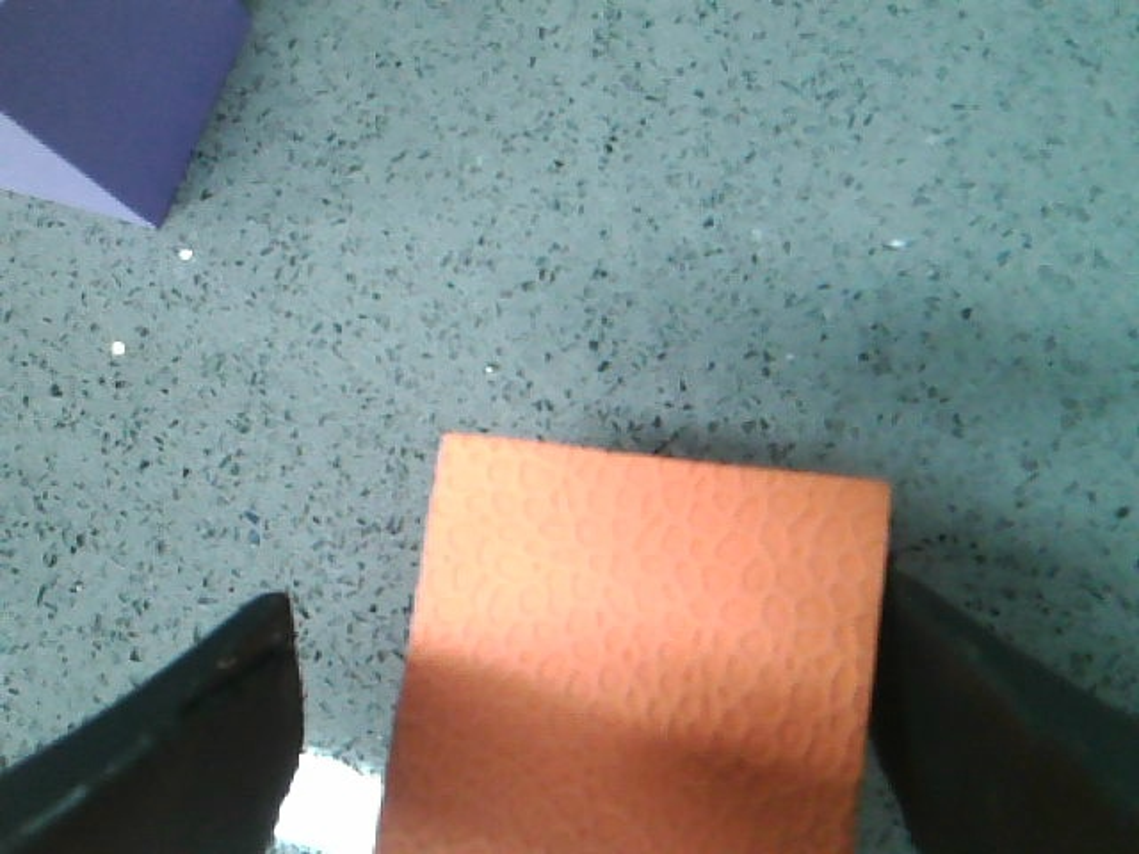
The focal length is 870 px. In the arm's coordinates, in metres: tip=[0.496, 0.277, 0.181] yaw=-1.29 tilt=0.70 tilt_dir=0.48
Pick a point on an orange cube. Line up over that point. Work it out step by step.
Orange cube: pixel (639, 639)
Going straight down, the gripper lands at: (586, 646)
Gap right in the picture ≈ 0.008 m
Gap up in the picture ≈ 0.001 m
Picture right, in the arm's axes = (cos(yaw), sin(yaw)) = (cos(-1.29), sin(-1.29)) = (0.277, -0.961)
Picture up, in the arm's axes = (-sin(yaw), cos(yaw)) = (0.961, 0.277)
Move = gap right × picture right + gap up × picture up = 0.008 × (0.277, -0.961) + 0.001 × (0.961, 0.277) = (0.003, -0.007) m
New position = tip + move = (0.496, 0.277) + (0.003, -0.007) = (0.499, 0.270) m
Length of the move = √(0.003² + (-0.007)²) = 0.008 m
Already lined up (within 0.02 m)? 0.008 < 0.02, so yes
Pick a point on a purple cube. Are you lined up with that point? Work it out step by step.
Purple cube: pixel (107, 89)
Going straight down, the gripper lands at: (586, 646)
Gap right in the picture ≈ -0.098 m
Gap up in the picture ≈ 0.112 m
Picture right, in the arm's axes = (cos(yaw), sin(yaw)) = (cos(-1.29), sin(-1.29)) = (0.277, -0.961)
Picture up, in the arm's axes = (-sin(yaw), cos(yaw)) = (0.961, 0.277)
Move = gap right × picture right + gap up × picture up = -0.098 × (0.277, -0.961) + 0.112 × (0.961, 0.277) = (0.080, 0.125) m
New position = tip + move = (0.496, 0.277) + (0.080, 0.125) = (0.576, 0.402) m
Length of the move = √(0.080² + 0.125²) = 0.148 m
Lined up (within 0.02 m)? 0.148 ≥ 0.02, so no
